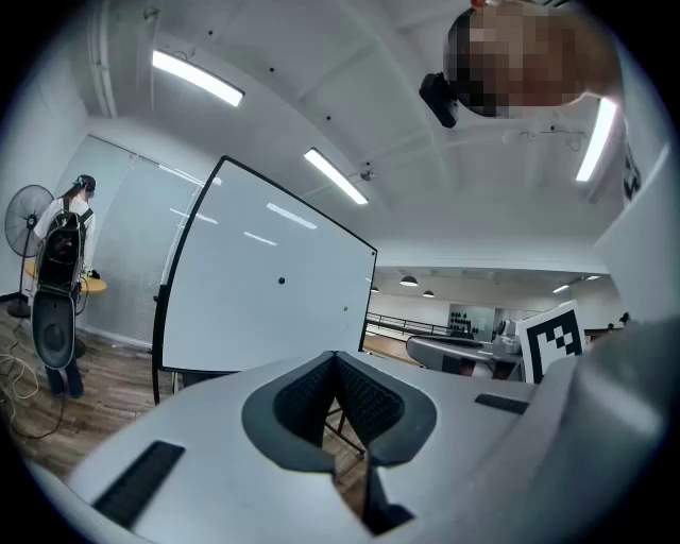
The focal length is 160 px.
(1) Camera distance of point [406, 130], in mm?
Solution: I'd estimate 1878 mm.
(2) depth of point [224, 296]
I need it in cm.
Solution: 54.9 cm from the camera.
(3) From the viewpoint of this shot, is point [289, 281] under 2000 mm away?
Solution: Yes.
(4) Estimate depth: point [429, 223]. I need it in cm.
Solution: It's about 327.7 cm away.
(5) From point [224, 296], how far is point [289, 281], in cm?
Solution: About 30.0 cm, straight-line.
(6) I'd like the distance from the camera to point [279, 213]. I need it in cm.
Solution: It's roughly 72.0 cm from the lens.
